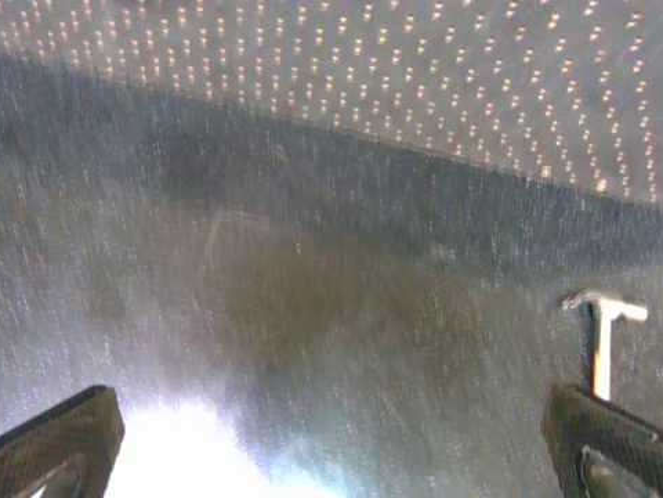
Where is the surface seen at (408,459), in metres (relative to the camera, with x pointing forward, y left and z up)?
(0.308, -0.053, -0.145)

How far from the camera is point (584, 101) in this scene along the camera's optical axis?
29.8 cm

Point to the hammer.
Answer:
(600, 339)

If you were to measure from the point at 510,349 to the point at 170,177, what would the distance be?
0.288 metres

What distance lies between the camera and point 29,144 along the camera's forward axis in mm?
335

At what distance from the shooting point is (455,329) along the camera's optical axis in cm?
33.9

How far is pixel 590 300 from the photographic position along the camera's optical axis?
35.9 cm

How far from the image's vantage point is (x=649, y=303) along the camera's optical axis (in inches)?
14.44

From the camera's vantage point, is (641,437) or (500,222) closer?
(641,437)

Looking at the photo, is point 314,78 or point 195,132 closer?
point 314,78

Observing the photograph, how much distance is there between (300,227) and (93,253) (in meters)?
0.148

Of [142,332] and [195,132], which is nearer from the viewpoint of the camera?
[142,332]

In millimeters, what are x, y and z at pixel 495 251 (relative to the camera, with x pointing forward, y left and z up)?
(361, -131, -2)

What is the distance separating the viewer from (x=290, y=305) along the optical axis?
0.327 m

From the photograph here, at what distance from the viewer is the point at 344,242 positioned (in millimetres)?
346

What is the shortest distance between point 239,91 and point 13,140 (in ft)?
0.560

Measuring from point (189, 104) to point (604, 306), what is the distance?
36.8 cm

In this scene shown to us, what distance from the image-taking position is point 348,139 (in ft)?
1.218
